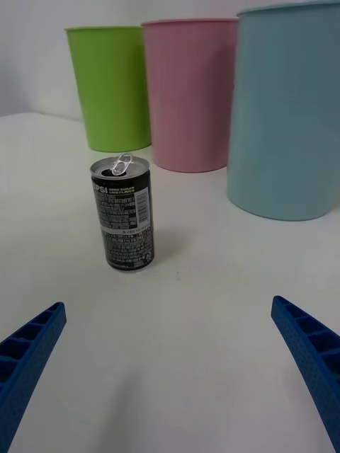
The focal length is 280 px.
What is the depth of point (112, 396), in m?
0.182
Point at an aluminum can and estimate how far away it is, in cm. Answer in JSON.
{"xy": [121, 211], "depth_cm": 24.2}
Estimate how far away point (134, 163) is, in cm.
25.2
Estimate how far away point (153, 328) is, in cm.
22.6
